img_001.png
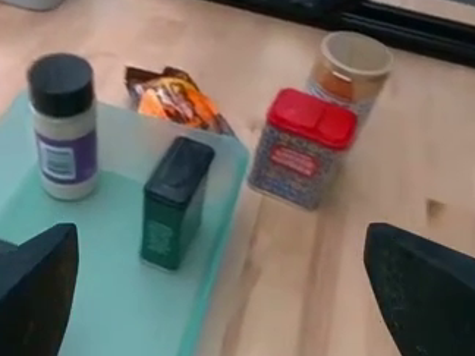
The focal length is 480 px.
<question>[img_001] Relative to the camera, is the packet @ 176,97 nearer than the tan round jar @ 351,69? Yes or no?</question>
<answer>no</answer>
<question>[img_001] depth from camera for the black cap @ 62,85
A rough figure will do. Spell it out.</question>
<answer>twelve inches</answer>
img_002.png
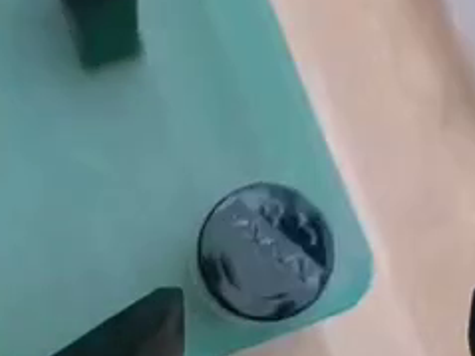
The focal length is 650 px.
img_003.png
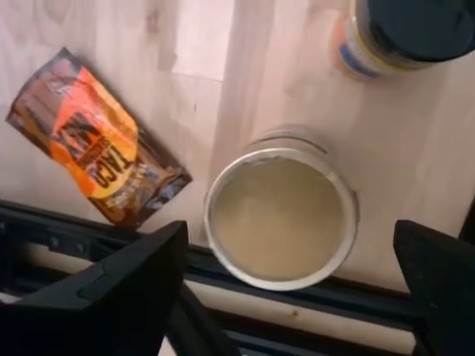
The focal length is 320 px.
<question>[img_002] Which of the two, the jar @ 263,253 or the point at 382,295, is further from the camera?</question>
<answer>the point at 382,295</answer>
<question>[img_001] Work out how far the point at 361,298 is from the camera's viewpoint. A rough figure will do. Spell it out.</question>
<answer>fifteen inches</answer>
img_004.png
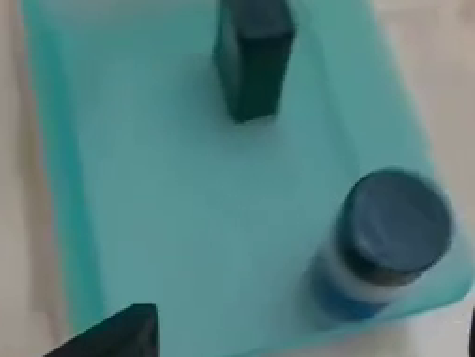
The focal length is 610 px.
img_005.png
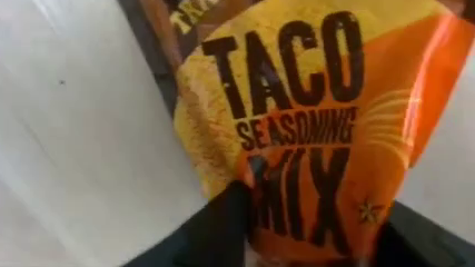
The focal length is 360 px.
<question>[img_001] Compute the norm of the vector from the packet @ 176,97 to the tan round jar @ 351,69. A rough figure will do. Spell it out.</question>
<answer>seven inches</answer>
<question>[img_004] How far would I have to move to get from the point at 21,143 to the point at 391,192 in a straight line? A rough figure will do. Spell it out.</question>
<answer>nine inches</answer>
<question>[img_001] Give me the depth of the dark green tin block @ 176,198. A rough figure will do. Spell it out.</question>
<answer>twelve inches</answer>
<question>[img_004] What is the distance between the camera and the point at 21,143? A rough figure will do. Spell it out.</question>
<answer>fifteen inches</answer>
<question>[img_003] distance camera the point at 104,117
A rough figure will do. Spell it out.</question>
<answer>nine inches</answer>
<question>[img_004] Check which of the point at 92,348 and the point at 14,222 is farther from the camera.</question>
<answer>the point at 14,222</answer>
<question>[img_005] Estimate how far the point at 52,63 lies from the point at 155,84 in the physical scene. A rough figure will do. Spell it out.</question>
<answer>one inch</answer>
